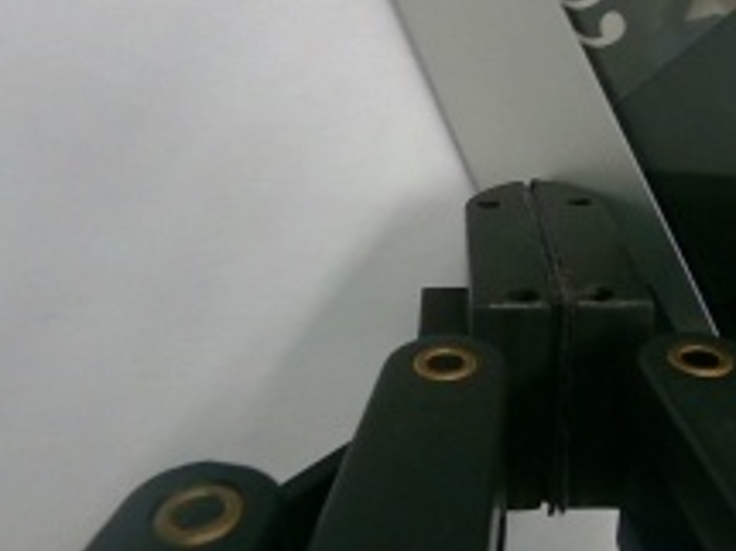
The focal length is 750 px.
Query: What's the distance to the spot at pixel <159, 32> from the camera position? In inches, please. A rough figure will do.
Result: 4 in
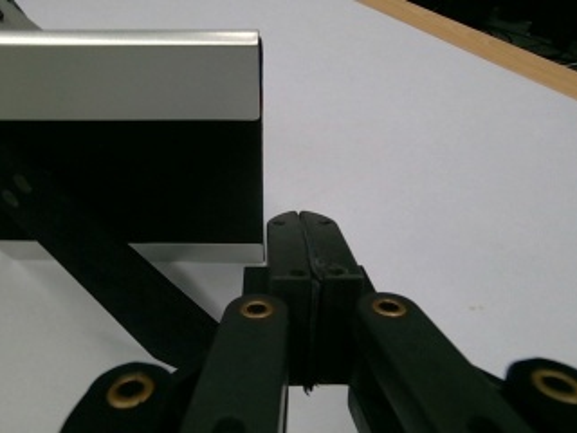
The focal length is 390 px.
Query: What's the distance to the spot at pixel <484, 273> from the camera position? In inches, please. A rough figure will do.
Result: 10 in
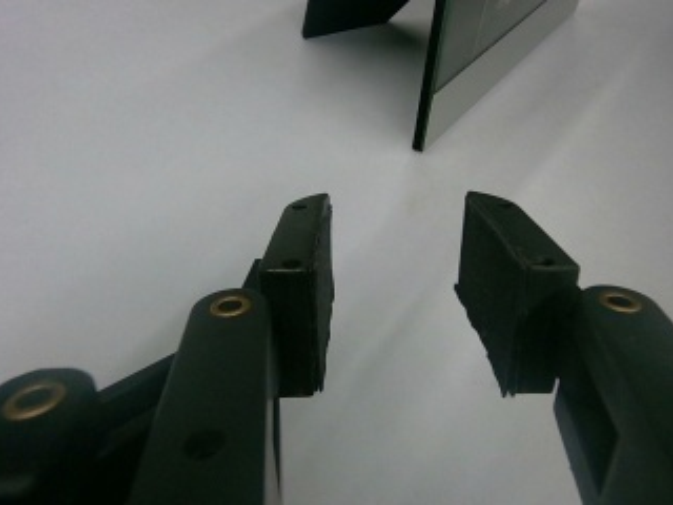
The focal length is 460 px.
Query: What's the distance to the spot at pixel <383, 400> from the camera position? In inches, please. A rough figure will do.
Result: 6 in
